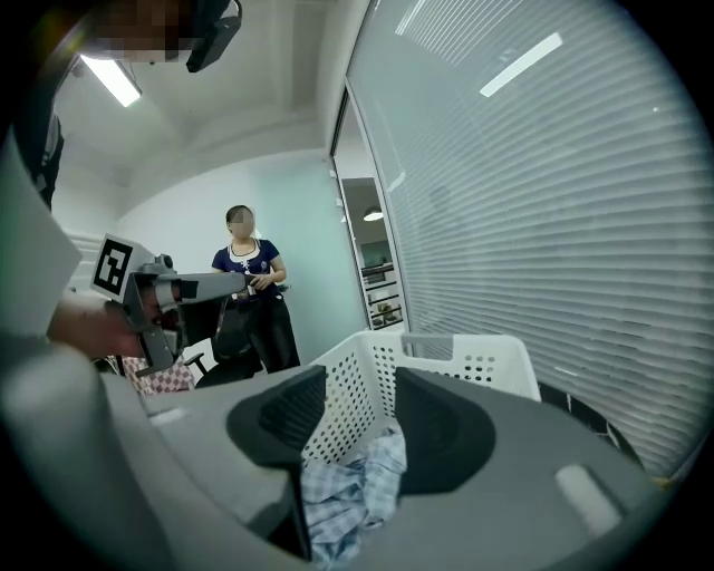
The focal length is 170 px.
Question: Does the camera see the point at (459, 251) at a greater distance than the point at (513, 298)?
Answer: Yes

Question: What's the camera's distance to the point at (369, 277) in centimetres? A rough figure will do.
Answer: In this image, the depth of the point at (369, 277) is roughly 209 cm.

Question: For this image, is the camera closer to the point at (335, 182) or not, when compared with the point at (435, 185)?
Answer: No

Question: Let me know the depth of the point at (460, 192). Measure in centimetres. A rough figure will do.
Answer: From the viewpoint of this photo, the point at (460, 192) is 41 cm away.

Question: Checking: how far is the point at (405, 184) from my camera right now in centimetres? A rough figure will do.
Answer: The photo places the point at (405, 184) at a depth of 64 cm.

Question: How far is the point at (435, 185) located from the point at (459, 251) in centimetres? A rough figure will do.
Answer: Going straight from the point at (435, 185) to the point at (459, 251) covers 24 cm.

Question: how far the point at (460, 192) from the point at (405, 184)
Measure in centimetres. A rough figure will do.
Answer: The estimated distance from the point at (405, 184) to the point at (460, 192) is 29 cm.

